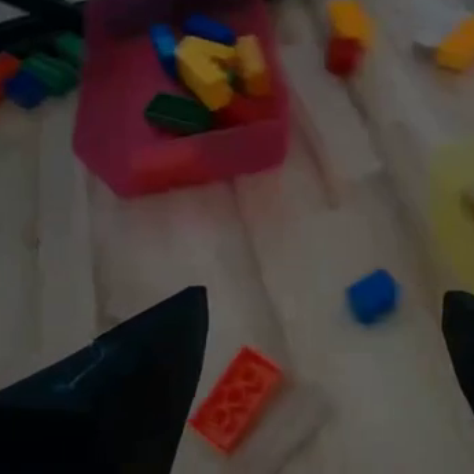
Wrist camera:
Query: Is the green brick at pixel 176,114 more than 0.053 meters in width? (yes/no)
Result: No
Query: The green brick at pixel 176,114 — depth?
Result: 0.437 meters
